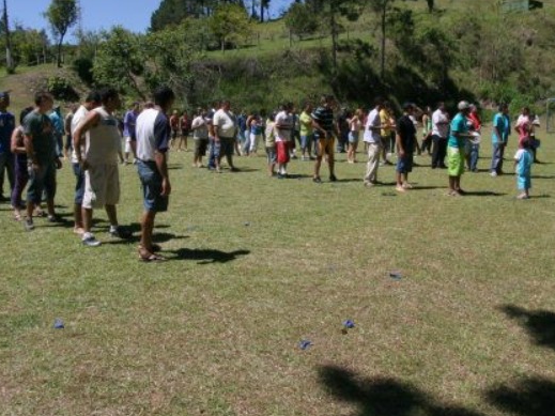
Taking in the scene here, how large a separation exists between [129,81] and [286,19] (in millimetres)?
13806

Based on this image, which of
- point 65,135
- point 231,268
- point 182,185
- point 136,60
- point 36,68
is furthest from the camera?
point 36,68

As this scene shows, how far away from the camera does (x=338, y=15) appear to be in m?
42.2

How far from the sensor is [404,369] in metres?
4.50

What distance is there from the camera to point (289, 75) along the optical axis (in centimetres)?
4233

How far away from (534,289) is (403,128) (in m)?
6.27

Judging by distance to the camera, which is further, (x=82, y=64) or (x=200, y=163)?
(x=82, y=64)

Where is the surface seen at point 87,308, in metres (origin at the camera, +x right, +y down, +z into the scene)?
(-1.61, 0.83, 5.67)

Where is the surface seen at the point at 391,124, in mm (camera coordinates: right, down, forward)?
(2834, -2074, 15423)

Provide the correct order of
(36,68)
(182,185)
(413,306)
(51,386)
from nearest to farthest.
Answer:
(51,386) < (413,306) < (182,185) < (36,68)

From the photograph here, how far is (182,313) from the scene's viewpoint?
5.53 m

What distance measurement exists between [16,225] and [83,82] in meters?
38.1

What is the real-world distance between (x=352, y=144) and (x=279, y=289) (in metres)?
12.8

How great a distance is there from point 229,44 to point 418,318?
48452mm

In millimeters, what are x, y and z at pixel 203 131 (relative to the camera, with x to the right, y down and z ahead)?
(-2025, -2179, 17726)

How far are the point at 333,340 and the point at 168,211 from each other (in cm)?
588

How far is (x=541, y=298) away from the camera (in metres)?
5.88

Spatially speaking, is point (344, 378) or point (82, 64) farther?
point (82, 64)

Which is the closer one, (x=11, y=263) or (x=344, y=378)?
(x=344, y=378)

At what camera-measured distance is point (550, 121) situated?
31503mm

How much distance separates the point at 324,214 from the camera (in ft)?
32.6

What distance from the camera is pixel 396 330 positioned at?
5.16 metres

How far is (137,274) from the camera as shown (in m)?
6.63
